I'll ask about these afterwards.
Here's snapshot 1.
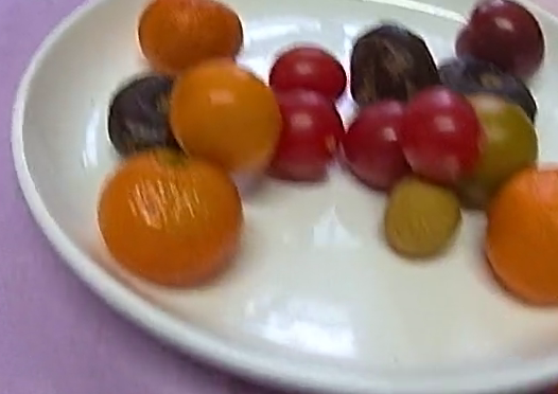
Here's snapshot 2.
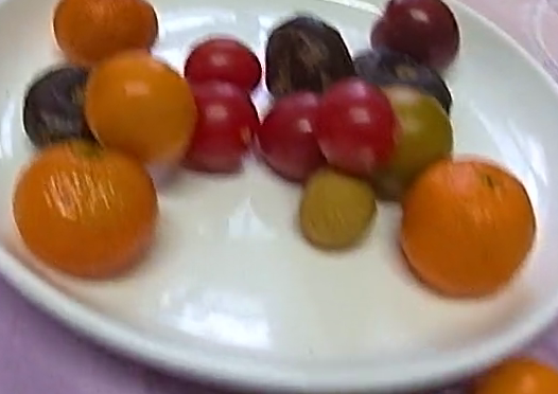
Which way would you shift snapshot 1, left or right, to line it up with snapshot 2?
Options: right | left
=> left
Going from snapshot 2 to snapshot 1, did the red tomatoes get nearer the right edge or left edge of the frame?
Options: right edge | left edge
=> right edge
